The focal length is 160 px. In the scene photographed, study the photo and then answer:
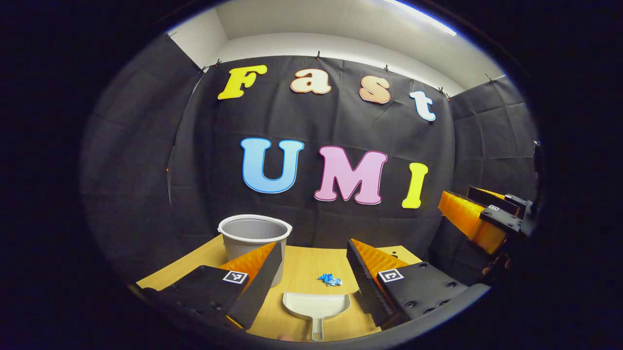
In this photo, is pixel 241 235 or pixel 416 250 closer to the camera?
pixel 241 235

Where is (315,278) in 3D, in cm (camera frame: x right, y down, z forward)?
(1.7, 43.6, 47.9)

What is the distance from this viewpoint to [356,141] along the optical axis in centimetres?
74.2

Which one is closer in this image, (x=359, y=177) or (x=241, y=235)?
(x=241, y=235)

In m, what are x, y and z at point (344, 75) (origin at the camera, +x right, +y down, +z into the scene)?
(0.204, -0.712, 0.745)

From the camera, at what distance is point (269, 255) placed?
0.354ft

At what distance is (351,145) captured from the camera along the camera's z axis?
742 millimetres

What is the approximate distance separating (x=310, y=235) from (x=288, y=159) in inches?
17.51

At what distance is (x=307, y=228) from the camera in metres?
0.741

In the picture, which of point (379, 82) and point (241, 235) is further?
point (379, 82)

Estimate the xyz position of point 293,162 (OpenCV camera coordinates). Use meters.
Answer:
(-0.083, -0.082, 0.736)

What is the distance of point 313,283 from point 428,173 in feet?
2.844

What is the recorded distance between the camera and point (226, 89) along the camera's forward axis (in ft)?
2.454

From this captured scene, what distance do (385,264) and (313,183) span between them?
2.158ft

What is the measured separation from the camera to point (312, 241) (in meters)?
0.742

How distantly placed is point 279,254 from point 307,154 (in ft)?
2.106

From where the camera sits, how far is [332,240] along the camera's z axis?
74.0 centimetres

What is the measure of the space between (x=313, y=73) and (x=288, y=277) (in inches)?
46.66

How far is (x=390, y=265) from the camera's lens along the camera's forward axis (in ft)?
0.256

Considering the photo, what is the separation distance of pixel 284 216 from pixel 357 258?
2.216ft

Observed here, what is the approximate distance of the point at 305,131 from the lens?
29.47 inches
